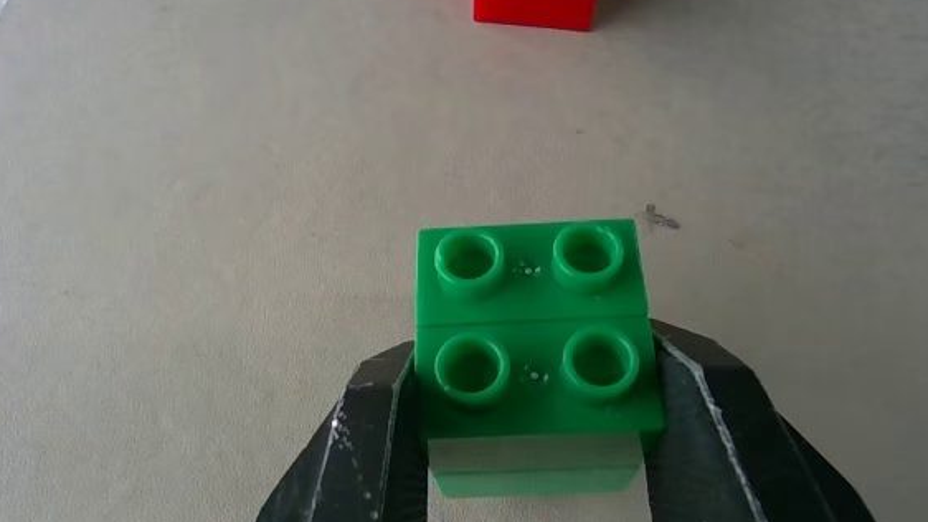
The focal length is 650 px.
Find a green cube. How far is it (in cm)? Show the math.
Position in the image: (534, 342)
Opposite edges: (415, 365), (652, 353)
Apparent span = √((652 − 415)² + (365 − 353)²) = 237 px
Physical span ≈ 3.2 cm
Depth = focal length × physical span / apparent span = 650 × 3.2 / 237 = 8.8 cm
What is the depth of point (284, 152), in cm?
15.0
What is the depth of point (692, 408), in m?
0.08
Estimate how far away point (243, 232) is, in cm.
14.2
